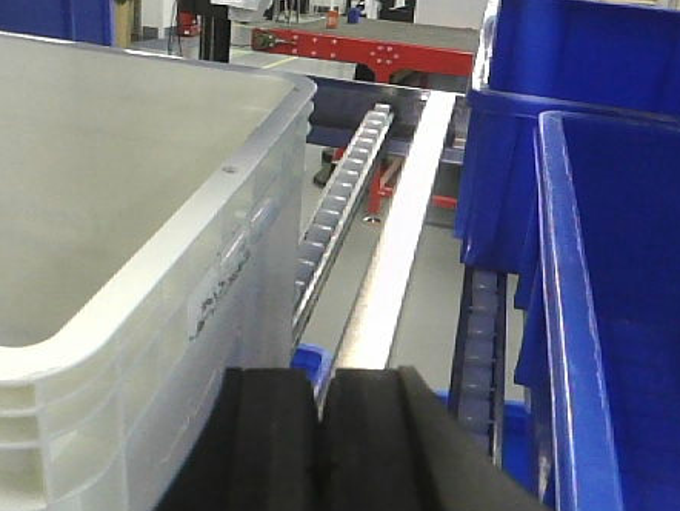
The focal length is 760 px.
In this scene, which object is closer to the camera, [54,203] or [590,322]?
[590,322]

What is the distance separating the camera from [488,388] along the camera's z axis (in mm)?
609

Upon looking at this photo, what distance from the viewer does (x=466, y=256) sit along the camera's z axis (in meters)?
0.75

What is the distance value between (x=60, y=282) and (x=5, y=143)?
10.3 cm

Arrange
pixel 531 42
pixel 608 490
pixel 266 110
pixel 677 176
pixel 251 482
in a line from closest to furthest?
pixel 251 482 < pixel 608 490 < pixel 266 110 < pixel 677 176 < pixel 531 42

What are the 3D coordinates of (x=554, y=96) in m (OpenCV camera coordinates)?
(0.295, -0.220, 1.048)

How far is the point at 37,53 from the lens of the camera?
46.2 cm

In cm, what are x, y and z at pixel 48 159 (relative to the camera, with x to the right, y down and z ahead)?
(-19.2, -6.3, 49.2)

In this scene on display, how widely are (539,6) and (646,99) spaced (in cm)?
20.0

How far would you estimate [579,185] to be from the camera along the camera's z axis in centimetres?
61.8

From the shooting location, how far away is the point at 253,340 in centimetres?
42.0

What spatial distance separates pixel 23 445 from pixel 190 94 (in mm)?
282

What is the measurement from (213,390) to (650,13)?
35.42 inches

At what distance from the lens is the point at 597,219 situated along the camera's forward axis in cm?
63.0

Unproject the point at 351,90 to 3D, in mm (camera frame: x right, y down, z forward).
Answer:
(17, -249, 1129)

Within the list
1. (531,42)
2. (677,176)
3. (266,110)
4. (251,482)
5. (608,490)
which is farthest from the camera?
(531,42)

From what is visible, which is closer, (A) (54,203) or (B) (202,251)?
(B) (202,251)

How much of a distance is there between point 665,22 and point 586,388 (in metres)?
0.85

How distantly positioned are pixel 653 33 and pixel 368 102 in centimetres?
39.9

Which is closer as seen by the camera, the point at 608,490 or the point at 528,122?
the point at 608,490

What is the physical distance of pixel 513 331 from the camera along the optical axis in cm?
69.9

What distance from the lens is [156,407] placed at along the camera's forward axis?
28.3 centimetres

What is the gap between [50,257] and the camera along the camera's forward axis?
20.69 inches
